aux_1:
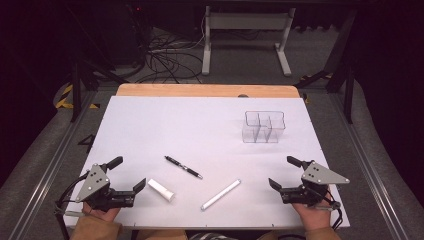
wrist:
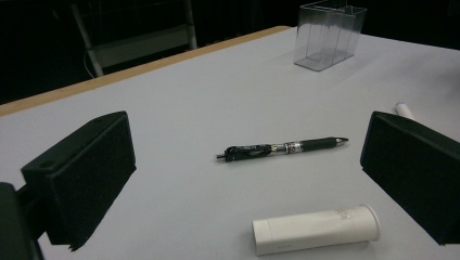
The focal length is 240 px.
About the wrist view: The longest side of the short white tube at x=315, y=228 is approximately 8.9 cm.
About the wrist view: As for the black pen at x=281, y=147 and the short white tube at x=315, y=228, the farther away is the black pen.
